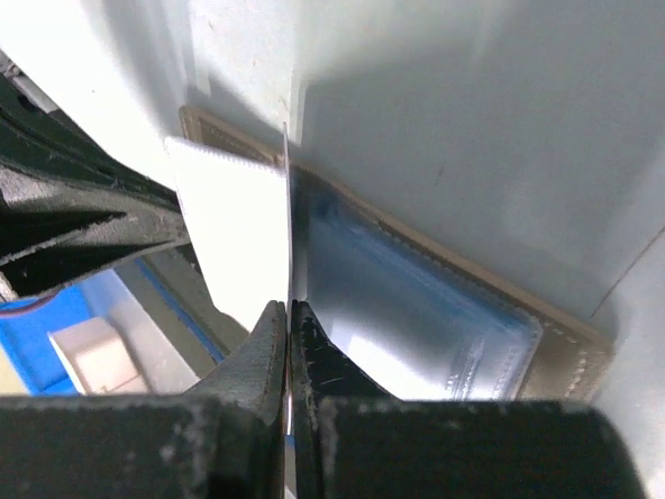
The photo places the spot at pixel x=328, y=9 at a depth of 0.114 metres.
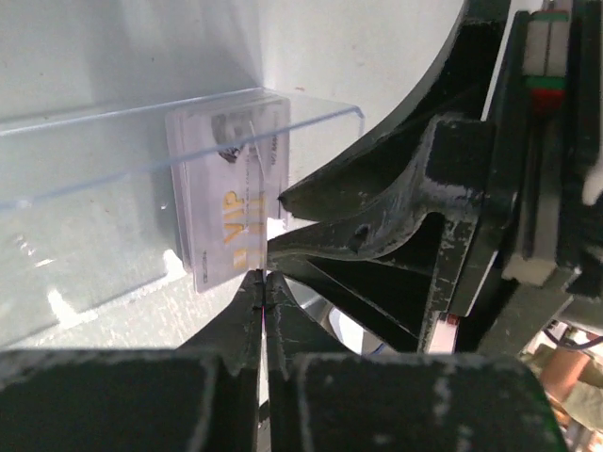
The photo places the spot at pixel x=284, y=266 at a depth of 0.161 metres.
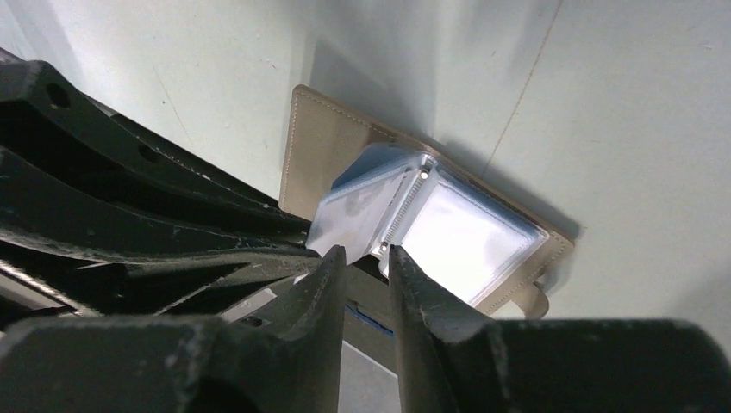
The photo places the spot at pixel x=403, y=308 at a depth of 0.090 metres.
